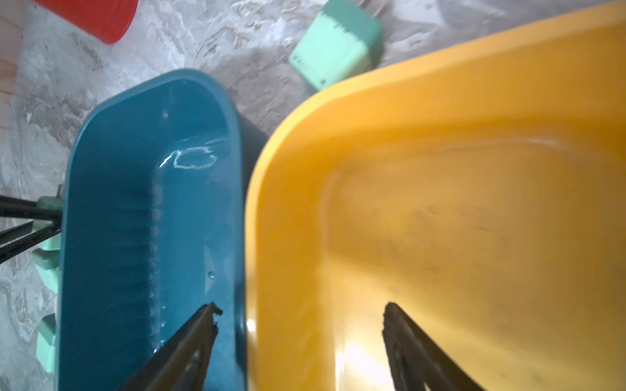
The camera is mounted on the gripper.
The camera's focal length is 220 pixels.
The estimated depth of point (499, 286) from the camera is 110 millimeters.
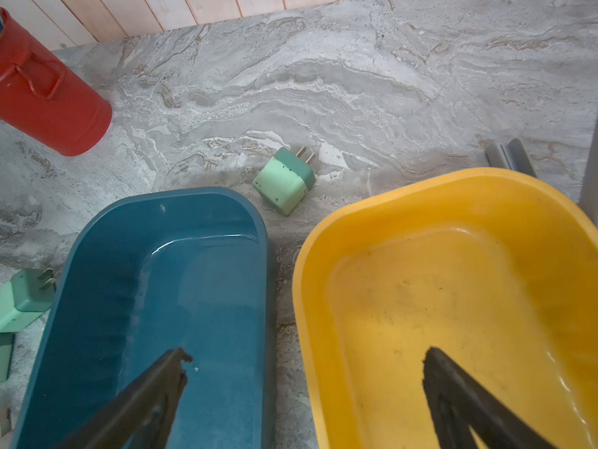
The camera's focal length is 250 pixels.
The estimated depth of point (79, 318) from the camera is 208 millimeters.
